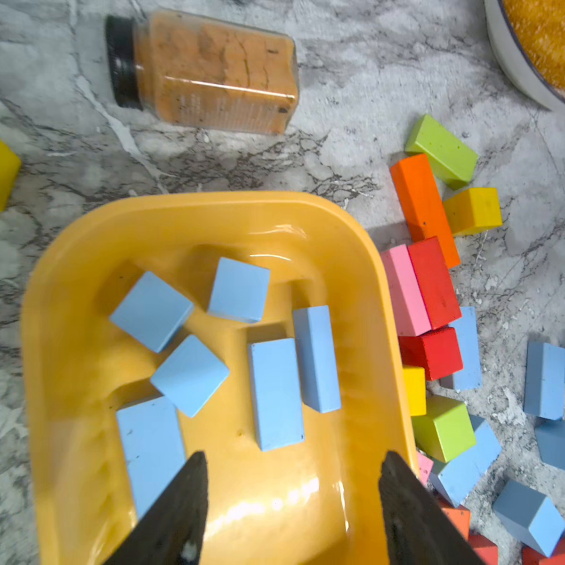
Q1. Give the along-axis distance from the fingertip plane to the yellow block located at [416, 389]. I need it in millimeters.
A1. ~96mm

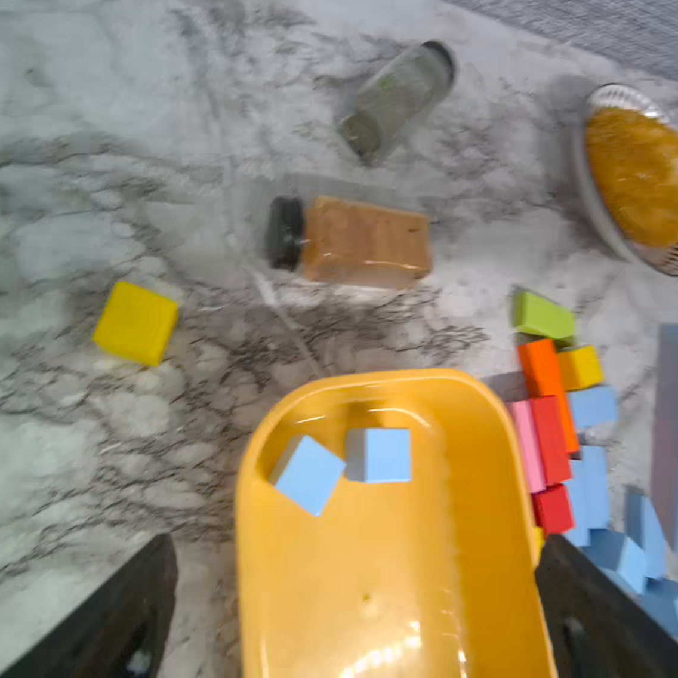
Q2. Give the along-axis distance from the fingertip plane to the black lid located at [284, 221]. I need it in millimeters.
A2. ~166mm

